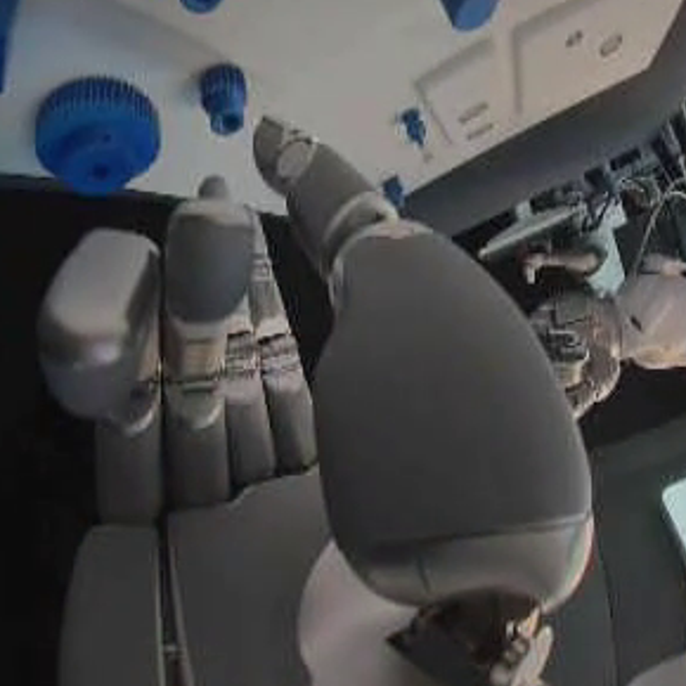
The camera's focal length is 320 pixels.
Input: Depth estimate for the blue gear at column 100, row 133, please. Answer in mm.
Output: about 95 mm
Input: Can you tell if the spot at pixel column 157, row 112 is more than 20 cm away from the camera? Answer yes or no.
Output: no
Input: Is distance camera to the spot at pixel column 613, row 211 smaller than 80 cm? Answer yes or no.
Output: no
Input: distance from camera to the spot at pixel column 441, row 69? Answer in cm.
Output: about 15.3 cm
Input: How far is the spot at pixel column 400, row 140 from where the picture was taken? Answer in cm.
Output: about 22.7 cm
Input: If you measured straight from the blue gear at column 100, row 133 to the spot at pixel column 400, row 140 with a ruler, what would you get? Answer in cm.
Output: about 20.8 cm
